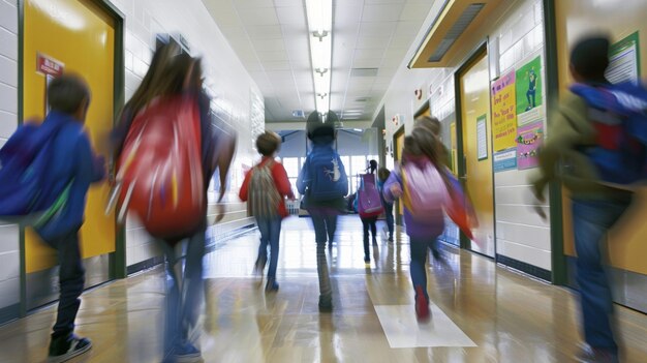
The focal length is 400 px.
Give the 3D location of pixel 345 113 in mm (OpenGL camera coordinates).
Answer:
(773, 2374, -14039)

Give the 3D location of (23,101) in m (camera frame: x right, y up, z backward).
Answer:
(-1.87, 0.50, -2.51)

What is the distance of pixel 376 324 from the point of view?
227cm

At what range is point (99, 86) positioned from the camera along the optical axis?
3484mm

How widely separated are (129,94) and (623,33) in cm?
398

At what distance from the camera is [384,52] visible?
8023 millimetres

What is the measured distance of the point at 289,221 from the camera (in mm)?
13148

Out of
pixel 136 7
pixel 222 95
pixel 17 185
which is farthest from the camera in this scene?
pixel 222 95

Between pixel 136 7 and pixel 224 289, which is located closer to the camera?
pixel 224 289

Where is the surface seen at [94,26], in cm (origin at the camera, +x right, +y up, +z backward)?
(-194, 131, -342)

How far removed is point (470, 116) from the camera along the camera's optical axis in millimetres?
5051

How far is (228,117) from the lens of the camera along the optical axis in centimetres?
751

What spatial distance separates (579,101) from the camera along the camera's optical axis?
4.95 feet

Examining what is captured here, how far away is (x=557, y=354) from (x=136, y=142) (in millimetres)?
1907

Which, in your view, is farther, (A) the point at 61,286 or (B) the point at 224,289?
(B) the point at 224,289

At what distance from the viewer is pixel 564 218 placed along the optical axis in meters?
3.12

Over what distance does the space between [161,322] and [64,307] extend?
0.43m

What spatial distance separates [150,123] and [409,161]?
145 cm

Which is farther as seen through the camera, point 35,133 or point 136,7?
point 136,7

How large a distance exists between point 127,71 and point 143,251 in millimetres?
1771

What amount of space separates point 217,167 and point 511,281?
2.74 metres

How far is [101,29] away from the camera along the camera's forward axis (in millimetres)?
3525

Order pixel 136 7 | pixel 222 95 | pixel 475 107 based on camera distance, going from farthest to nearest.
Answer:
pixel 222 95
pixel 475 107
pixel 136 7
